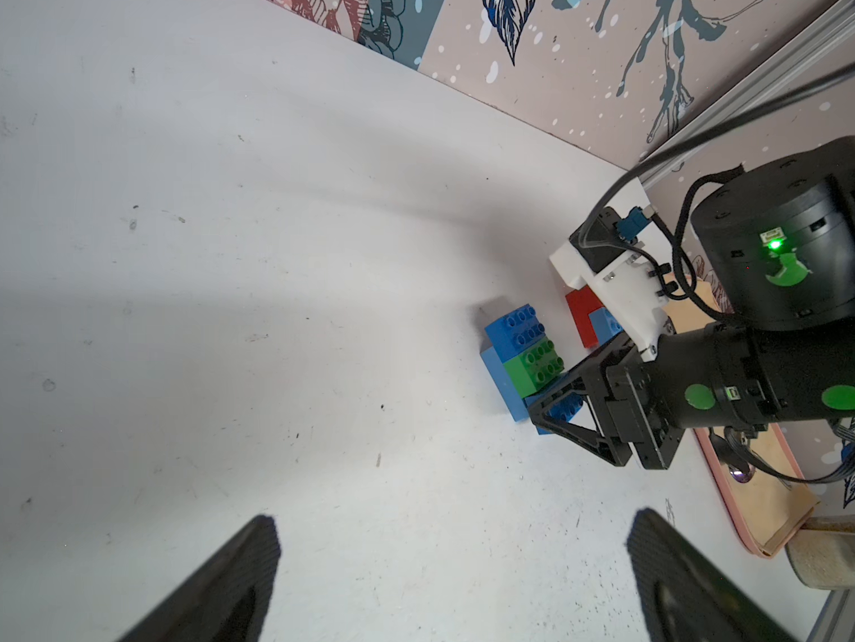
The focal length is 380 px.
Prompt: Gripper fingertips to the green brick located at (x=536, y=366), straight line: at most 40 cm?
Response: yep

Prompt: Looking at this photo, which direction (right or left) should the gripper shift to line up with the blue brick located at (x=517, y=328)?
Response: right

